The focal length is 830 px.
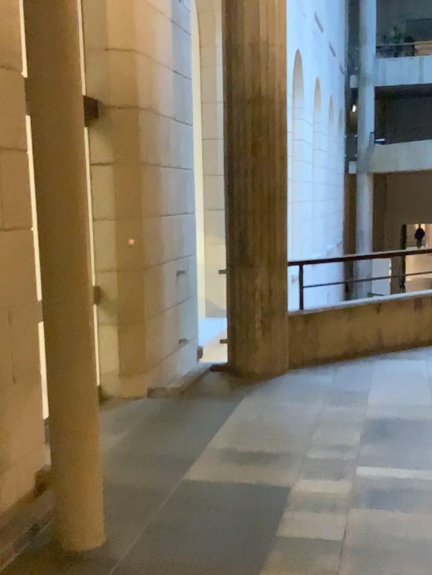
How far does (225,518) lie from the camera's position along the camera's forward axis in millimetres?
3852

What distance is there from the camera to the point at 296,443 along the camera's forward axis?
4.94 meters

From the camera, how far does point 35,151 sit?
135 inches

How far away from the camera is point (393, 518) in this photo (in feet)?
12.4

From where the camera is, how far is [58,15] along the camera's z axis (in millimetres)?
3322

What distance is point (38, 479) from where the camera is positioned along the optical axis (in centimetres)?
426

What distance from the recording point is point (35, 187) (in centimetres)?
344

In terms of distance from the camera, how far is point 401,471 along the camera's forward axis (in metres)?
4.42

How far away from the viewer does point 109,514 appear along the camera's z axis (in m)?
3.90
